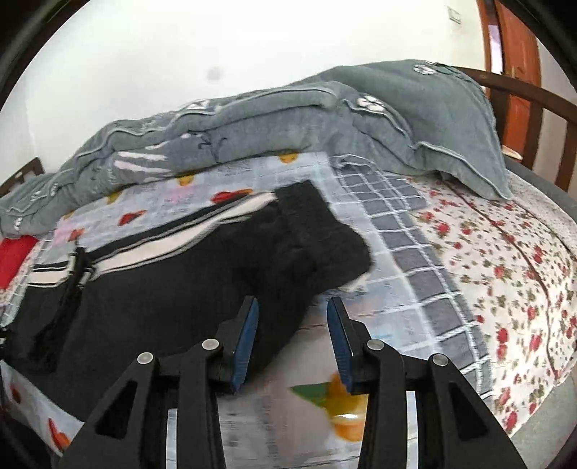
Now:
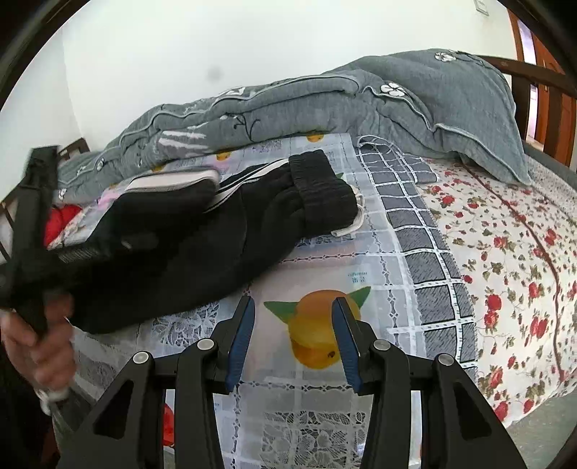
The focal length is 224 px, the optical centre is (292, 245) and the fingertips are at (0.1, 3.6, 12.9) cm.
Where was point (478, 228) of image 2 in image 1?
[478, 259]
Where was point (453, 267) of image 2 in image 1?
[466, 309]
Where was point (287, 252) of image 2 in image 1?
[299, 320]
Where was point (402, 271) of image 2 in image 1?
[423, 325]
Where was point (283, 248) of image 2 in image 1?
[294, 316]
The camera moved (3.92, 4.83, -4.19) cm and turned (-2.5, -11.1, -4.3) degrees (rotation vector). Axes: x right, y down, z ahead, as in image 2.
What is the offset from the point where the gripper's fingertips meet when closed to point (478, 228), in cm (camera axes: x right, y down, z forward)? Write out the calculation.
Match in image 1: (478, 259)
Lens distortion: too large to triangulate
Estimated depth ~ 19.9 cm
Right of the camera ~ 22.5 cm
Down from the camera ~ -2.1 cm
Offset = (right, down, depth) - fingertips = (22.5, -2.1, 19.9) - (0.1, 3.6, 12.9) = (22.4, -5.7, 7.0) cm
Between the fingers? no
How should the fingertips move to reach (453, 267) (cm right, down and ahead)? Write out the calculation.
Match in image 1: (466, 309)
Lens distortion: too large to triangulate
Estimated depth ~ 16.9 cm
Right of the camera ~ 15.1 cm
Down from the camera ~ 2.0 cm
Offset = (right, down, depth) - fingertips = (15.1, 2.0, 16.9) - (0.1, 3.6, 12.9) = (15.0, -1.6, 4.0) cm
Between the fingers? no
